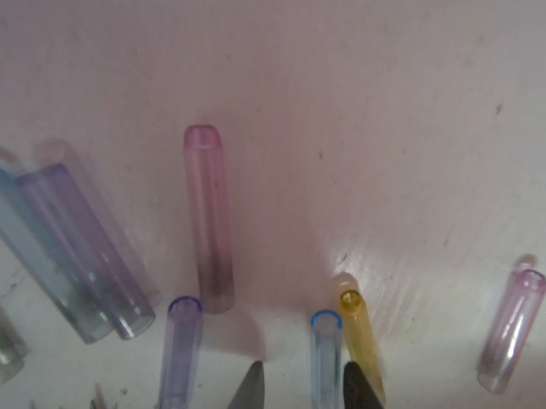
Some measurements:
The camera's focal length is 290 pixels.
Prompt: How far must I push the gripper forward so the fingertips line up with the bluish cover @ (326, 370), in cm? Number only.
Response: 1.0

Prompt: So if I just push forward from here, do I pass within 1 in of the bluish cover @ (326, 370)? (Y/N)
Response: Y

